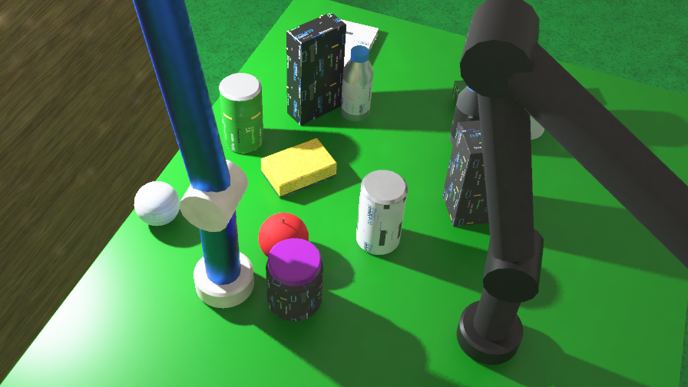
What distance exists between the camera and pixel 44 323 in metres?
1.738

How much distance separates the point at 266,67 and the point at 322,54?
21.3cm

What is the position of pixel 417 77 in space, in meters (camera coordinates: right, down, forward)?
(0.136, -0.216, 1.433)

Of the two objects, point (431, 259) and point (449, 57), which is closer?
point (431, 259)

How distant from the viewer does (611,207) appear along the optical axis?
1238 mm

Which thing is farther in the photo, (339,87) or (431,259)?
(339,87)

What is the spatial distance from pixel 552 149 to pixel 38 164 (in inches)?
38.87

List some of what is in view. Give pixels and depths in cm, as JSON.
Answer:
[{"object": "bottle", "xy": [357, 85], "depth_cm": 128.5}, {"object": "box", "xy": [315, 67], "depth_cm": 125.7}, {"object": "sponge", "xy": [299, 168], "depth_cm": 121.7}, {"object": "can", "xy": [242, 112], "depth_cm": 120.8}]

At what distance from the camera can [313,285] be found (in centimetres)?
101.6

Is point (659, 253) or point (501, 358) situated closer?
point (501, 358)

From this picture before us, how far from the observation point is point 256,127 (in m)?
1.246

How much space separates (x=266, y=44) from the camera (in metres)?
1.476

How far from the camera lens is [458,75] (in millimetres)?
1442

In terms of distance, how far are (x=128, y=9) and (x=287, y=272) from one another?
0.928 metres

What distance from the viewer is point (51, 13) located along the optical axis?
1431mm

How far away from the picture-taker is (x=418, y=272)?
1.134 metres

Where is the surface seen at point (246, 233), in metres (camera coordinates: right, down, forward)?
(-0.148, 0.060, 1.168)

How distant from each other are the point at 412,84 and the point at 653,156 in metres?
0.774
